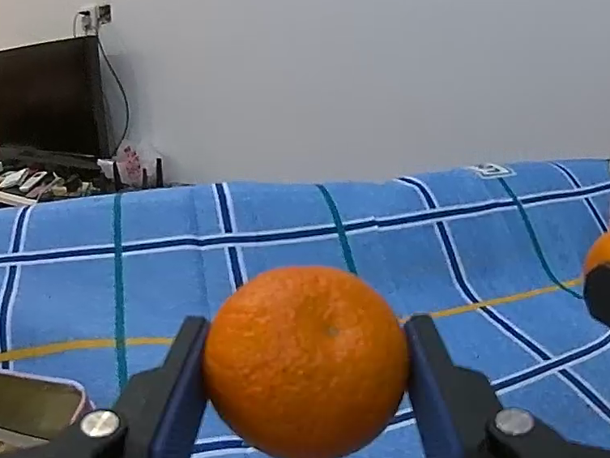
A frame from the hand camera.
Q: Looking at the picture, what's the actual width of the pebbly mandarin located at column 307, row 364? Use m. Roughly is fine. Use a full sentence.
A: Width-wise, the pebbly mandarin located at column 307, row 364 comes in at 0.04 m.
